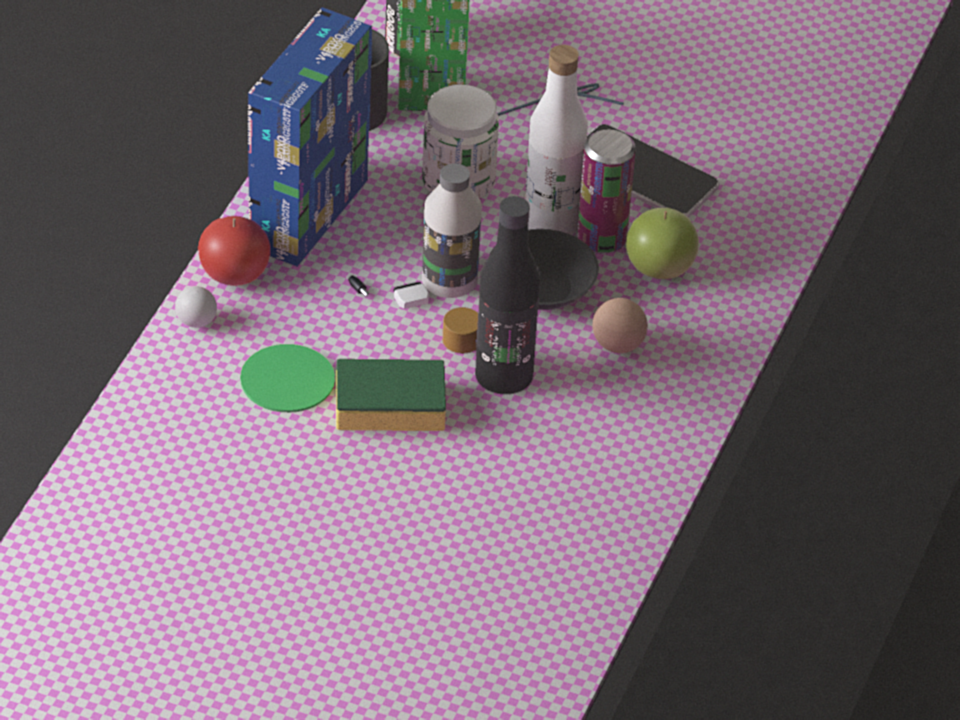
What's the coaster at (287, 378)'s width?
Looks like 0.10 meters.

Let's figure out how wide the bottle at (451, 235) is.
The bottle at (451, 235): about 0.06 meters.

Would you mind estimating how wide the ball at (620, 325) is?
I'd say 0.06 meters.

